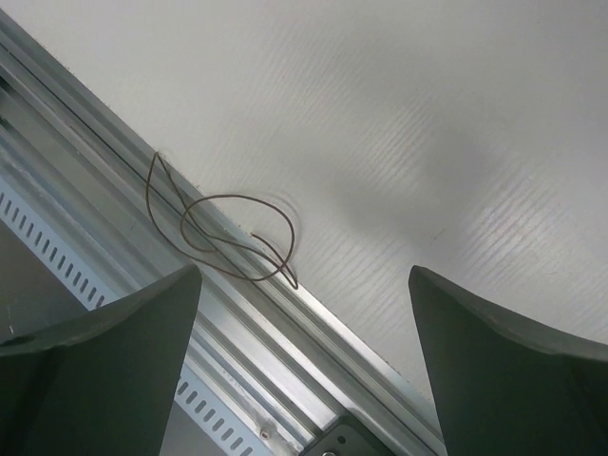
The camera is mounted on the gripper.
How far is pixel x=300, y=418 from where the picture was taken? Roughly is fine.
Close to 11 in.

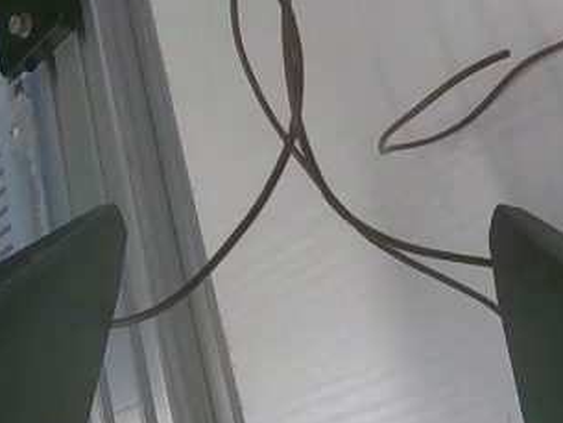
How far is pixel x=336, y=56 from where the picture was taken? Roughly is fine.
Close to 10 in.

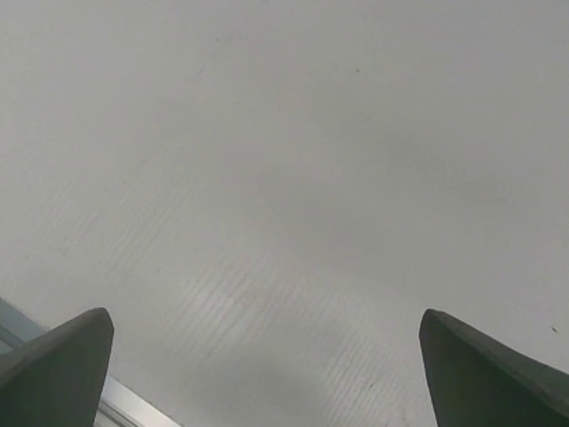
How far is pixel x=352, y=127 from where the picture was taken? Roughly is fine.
Close to 15 in.

